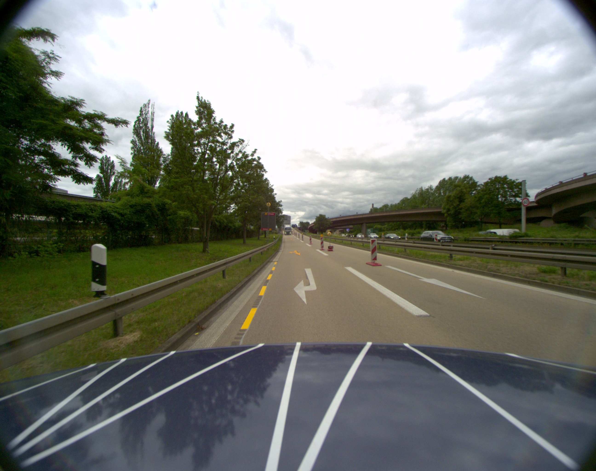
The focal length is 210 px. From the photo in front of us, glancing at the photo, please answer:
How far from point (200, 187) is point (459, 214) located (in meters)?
63.9

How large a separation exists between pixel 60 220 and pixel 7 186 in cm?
346

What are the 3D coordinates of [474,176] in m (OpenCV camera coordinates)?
(58.50, -20.39, 70.03)

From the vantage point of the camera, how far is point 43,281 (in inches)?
214

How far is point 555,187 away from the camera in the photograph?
110 ft

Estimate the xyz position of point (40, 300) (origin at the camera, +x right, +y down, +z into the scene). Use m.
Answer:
(-5.56, 1.33, 4.49)

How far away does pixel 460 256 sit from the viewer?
879 cm

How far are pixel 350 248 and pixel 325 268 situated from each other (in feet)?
42.9

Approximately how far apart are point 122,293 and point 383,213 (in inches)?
2836

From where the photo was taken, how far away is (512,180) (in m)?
39.1

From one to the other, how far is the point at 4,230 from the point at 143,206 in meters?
6.31

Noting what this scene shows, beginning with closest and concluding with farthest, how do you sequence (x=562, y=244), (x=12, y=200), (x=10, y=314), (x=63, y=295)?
(x=10, y=314)
(x=63, y=295)
(x=12, y=200)
(x=562, y=244)

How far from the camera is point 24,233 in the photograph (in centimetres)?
836

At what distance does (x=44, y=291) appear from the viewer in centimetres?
495

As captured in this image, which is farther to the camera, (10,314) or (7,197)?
(7,197)

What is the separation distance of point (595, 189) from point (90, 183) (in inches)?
2149

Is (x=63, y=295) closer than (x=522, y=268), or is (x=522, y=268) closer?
(x=63, y=295)

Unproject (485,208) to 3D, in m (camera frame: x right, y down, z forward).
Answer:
(37.42, -5.83, 42.04)

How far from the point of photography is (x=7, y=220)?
771 centimetres

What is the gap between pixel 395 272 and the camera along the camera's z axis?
28.3 ft

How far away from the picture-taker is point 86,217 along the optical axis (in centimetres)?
1042

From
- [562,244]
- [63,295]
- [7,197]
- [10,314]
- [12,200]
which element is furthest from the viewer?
[562,244]
